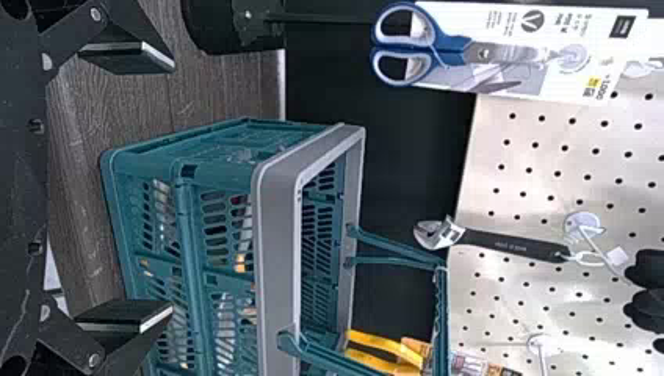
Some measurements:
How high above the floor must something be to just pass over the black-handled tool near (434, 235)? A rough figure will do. about 36 centimeters
